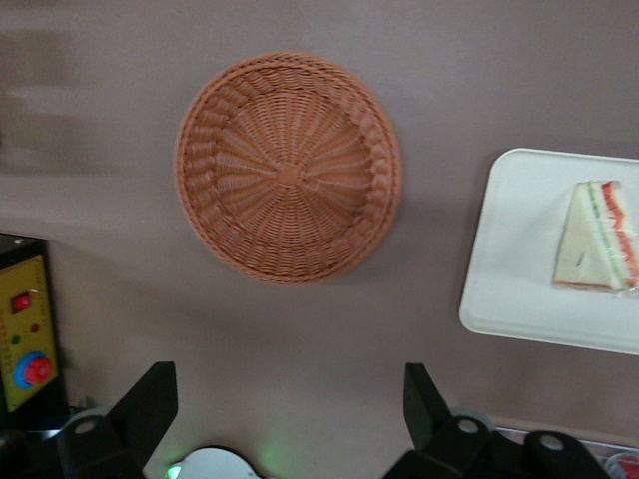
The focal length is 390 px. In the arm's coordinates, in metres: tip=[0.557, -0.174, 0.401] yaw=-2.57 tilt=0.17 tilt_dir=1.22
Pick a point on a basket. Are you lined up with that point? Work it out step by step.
Basket: pixel (290, 160)
Going straight down, the gripper lands at: (350, 208)
Gap right in the image ≈ -0.082 m
Gap up in the image ≈ 0.066 m
Image right, in the arm's axes = (cos(yaw), sin(yaw)) = (cos(-2.57), sin(-2.57)) = (-0.841, -0.541)
Image up, in the arm's axes = (-sin(yaw), cos(yaw)) = (0.541, -0.841)
Move = gap right × image right + gap up × image up = -0.082 × (-0.841, -0.541) + 0.066 × (0.541, -0.841) = (0.105, -0.011) m
Target = tip + move = (0.557, -0.174) + (0.105, -0.011) = (0.662, -0.185) m
Distance to move = √(0.105² + (-0.011)²) = 0.106 m
Lined up (within 0.02 m)? 0.106 ≥ 0.02, so no
